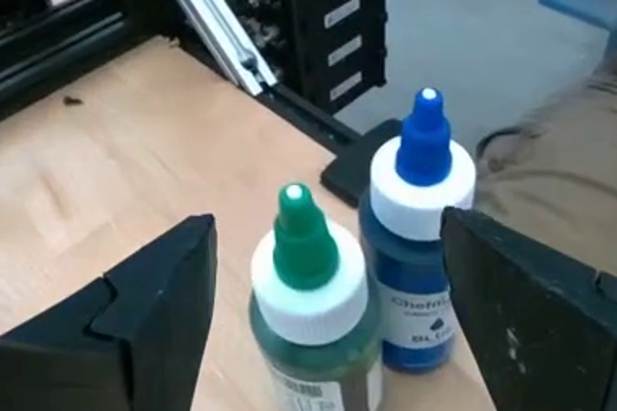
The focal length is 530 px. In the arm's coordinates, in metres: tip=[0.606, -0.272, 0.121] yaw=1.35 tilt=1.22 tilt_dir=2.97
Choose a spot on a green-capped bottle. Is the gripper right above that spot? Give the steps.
Green-capped bottle: pixel (306, 298)
Spot straight below the gripper: (325, 223)
Gap right in the picture ≈ -0.006 m
Gap up in the picture ≈ -0.007 m
Picture right, in the arm's axes = (cos(yaw), sin(yaw)) = (cos(1.35), sin(1.35)) = (0.219, 0.976)
Picture up, in the arm's axes = (-sin(yaw), cos(yaw)) = (-0.976, 0.219)
Move = gap right × picture right + gap up × picture up = -0.006 × (0.219, 0.976) + (-0.007) × (-0.976, 0.219) = (0.006, -0.007) m
New position = tip + move = (0.606, -0.272) + (0.006, -0.007) = (0.612, -0.279) m
Distance to move = √(0.006² + (-0.007)²) = 0.009 m
Lined up (within 0.02 m)? 0.009 < 0.02, so yes
